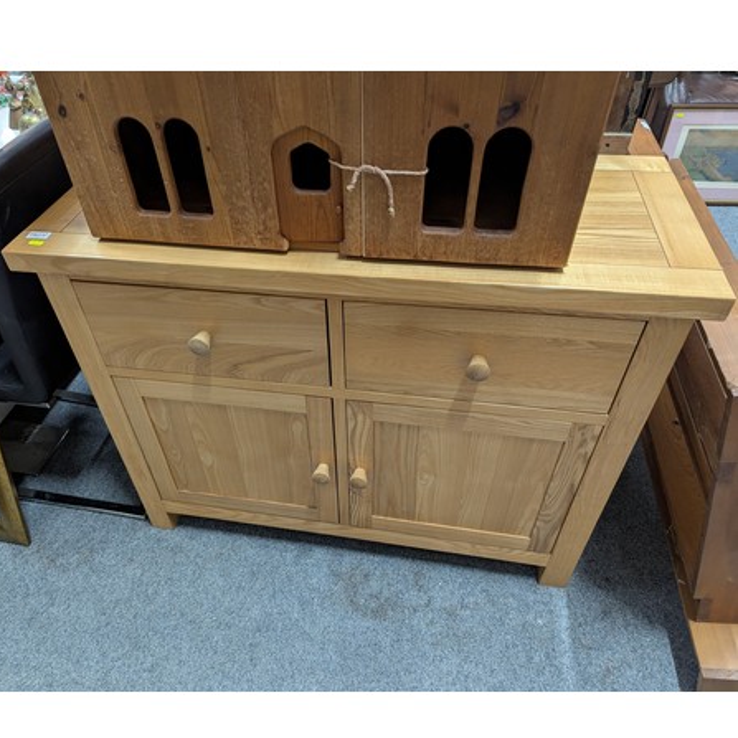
Longest visible extent of the arched window cutout at (x=502, y=180)? A rough figure will do. Spell it out.
Sixteen centimetres
Looking at this picture, how long is the wooden cat house? A rough figure will do. Spell it out.
Seventy-four centimetres
How far away from the viewer does the black leather chair at (x=20, y=309) sit? A rough figure will do. Spell it out.
One hundred fifty-two centimetres
The sideboard drawer at (x=489, y=355): how long? A rough figure will do. Spell it out.
Forty-four centimetres
What is the maximum extent of the light wood furniture at (x=387, y=373)? A rough figure will do. Spell it out.
One hundred six centimetres
Does a 3.5 centimetres opening suffice to grasp the arched window cutout at (x=502, y=180) across its width?
No
